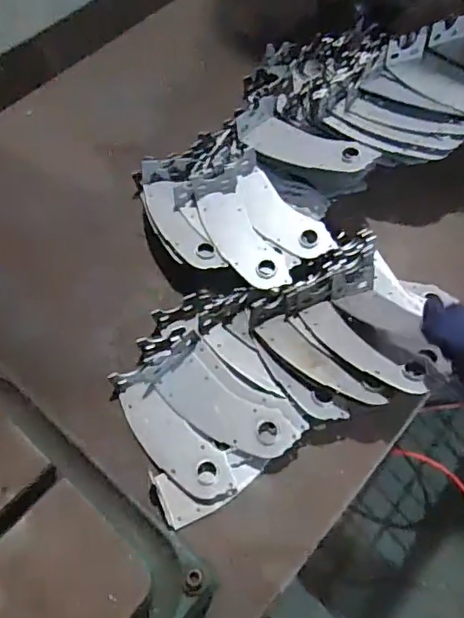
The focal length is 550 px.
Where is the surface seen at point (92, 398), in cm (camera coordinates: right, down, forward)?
(-16.5, 10.6, 65.7)

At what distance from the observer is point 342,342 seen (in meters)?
0.634

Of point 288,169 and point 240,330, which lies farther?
point 288,169

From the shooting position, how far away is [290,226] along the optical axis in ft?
2.350

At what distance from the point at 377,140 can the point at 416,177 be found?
9.8cm

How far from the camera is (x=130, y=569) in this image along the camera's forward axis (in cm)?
50.4

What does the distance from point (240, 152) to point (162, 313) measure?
24.5cm

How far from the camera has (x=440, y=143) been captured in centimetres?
71.9

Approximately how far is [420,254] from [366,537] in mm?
791

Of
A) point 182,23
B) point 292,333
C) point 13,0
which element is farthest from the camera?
point 13,0

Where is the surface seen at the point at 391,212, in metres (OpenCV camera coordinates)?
(0.231, -0.140, 0.803)

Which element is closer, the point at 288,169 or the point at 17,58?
the point at 288,169

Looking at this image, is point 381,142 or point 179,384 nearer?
point 179,384

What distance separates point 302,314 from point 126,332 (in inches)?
8.86

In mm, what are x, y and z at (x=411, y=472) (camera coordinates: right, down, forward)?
(422, 383, 1300)

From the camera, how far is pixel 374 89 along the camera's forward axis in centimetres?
74.2

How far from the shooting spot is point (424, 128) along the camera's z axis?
724mm

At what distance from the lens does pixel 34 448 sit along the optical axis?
0.574 meters

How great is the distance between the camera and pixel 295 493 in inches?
24.11

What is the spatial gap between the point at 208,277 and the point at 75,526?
33.5 centimetres

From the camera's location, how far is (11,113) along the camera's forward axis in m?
0.890

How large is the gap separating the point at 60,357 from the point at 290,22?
0.685 m

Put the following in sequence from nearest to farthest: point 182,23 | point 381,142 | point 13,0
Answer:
point 381,142 < point 182,23 < point 13,0
